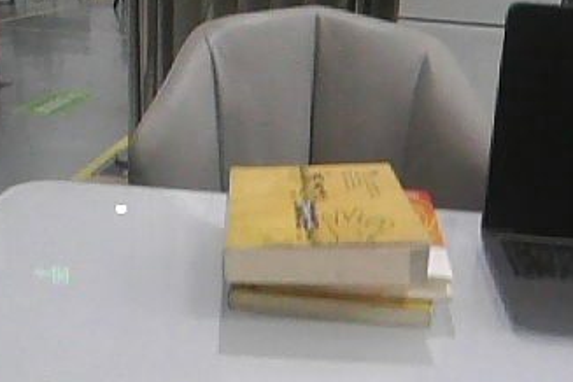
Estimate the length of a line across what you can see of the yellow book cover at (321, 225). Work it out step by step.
Real size: about 14.8 cm
Opposite edges: (226, 225), (424, 225)
Apparent size = 424 - 226 = 198 px
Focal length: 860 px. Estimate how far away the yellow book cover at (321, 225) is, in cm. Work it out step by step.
Depth = focal length * real size / apparent size = 860 * 14.8 / 198 = 64.3 cm
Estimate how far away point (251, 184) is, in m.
0.737
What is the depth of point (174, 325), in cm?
61.6
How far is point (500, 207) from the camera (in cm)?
81.2
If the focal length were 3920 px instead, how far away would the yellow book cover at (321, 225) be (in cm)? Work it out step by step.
Depth = focal length * real size / apparent size = 3920 * 14.8 / 198 = 293.0 cm
